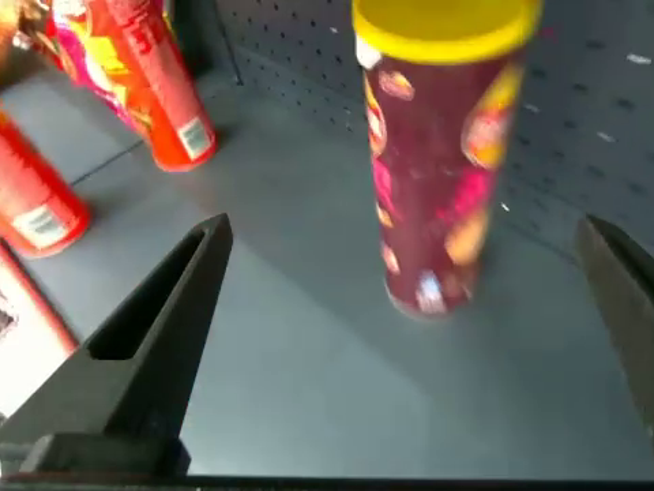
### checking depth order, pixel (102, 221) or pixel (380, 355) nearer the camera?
pixel (380, 355)

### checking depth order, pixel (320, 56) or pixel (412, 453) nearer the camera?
pixel (412, 453)

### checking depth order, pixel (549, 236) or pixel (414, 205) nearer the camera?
pixel (414, 205)

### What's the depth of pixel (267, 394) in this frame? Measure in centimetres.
29.7 cm

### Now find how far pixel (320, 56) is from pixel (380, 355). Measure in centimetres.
26.4 cm

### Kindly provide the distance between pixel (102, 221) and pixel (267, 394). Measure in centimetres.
23.1 cm

